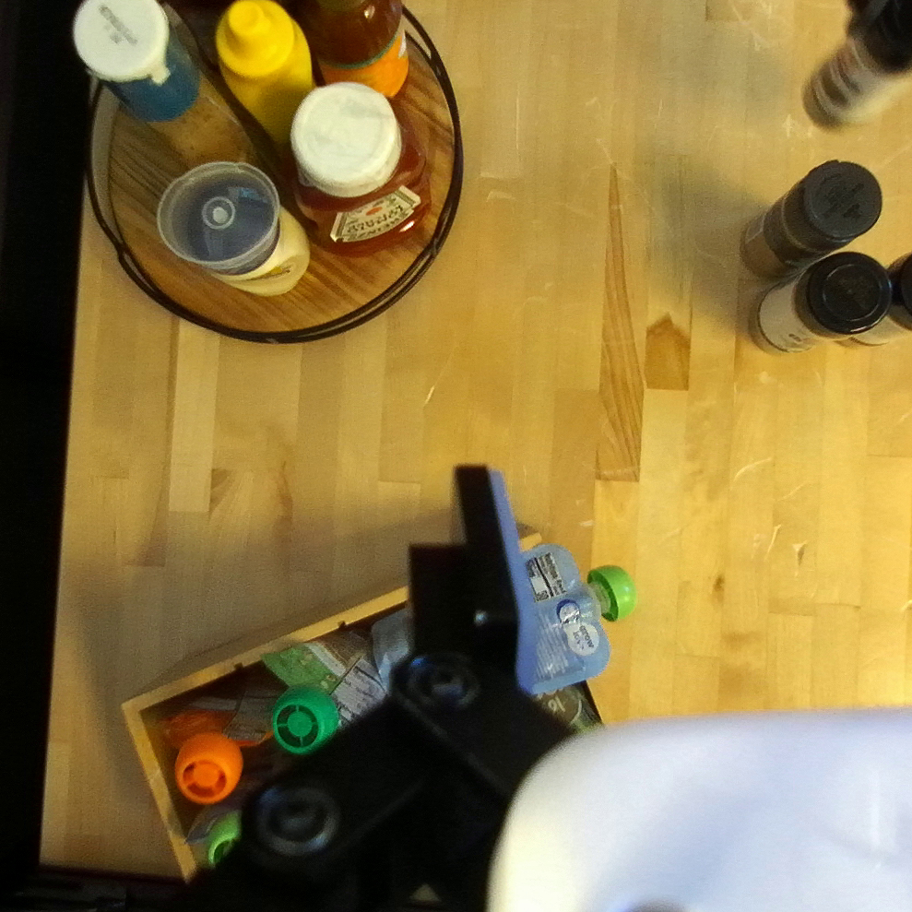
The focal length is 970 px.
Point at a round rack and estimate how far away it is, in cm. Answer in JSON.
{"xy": [349, 288], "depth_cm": 62.4}
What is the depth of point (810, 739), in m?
0.079
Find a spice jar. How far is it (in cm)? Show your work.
Location: (828, 302)
Endpoints: (807, 267), (831, 339)
Size in the image = sqrt((831 - 807)^2 + (339 - 267)^2) = 76 px
Actual size: about 4.1 cm
Distance from the camera = focal length * actual size / size in the image = 970 * 4.1 / 76 = 52.3 cm
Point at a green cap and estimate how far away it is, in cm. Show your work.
Location: (305, 713)
Endpoints: (278, 743), (326, 694)
Size in the image = sqrt((326 - 278)^2 + (743 - 694)^2) = 69 px
Actual size: about 3.5 cm
Distance from the camera = focal length * actual size / size in the image = 970 * 3.5 / 69 = 49.2 cm
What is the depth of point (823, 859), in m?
0.069
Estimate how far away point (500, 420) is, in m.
0.637
